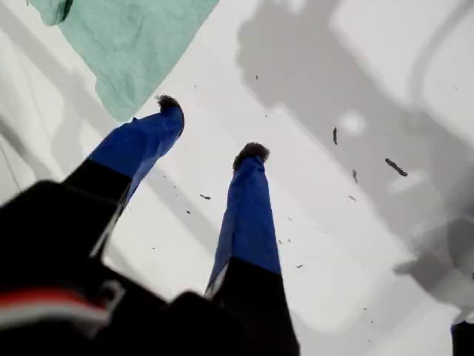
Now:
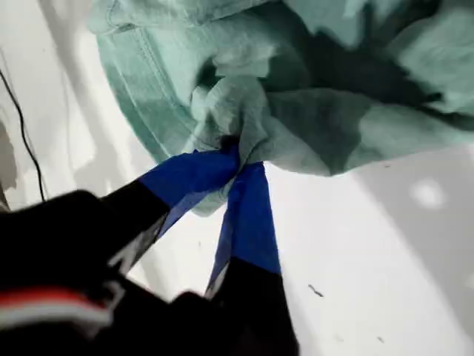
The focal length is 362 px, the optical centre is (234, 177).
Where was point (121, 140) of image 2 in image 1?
[48, 154]
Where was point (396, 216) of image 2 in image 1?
[201, 98]
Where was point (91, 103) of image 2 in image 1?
[19, 136]
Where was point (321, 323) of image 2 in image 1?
[213, 216]
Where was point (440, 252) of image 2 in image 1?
[231, 108]
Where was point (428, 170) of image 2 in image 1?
[196, 55]
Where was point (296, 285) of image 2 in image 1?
[187, 195]
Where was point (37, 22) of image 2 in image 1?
out of view
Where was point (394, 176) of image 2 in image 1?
[186, 70]
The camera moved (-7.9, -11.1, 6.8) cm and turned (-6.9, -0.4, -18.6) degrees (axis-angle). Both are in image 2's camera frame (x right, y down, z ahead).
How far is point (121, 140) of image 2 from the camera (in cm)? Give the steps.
Match in image 1: (48, 154)
Lens distortion: small
Corrected for the turn = (48, 154) rotated by (6.9, 0.4, 18.6) degrees = (71, 51)
Parallax in y = 51 − 140 = -89 px
Pixels from centre = 51 − 177 = -126 px
Depth = (focal length × move down − pixels from centre × move ahead) ÷ parallax = (362 × (-11.1) − (-126) × 6.8) ÷ (-89) = (-4018.2 − (-856.8)) ÷ (-89) = -3161.4 ÷ (-89) = 35.5 cm
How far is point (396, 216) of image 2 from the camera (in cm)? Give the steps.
Match in image 1: (201, 98)
Lens distortion: small
Corrected for the turn = (201, 98) rotated by (6.9, 0.4, 18.6) degrees = (237, 45)
Parallax in y = 45 − 216 = -171 px
Pixels from centre = 45 − 177 = -132 px
Depth = (focal length × move down − pixels from centre × move ahead) ÷ parallax = (362 × (-11.1) − (-132) × 6.8) ÷ (-171) = (-4018.2 − (-897.6)) ÷ (-171) = -3120.6 ÷ (-171) = 18.2 cm
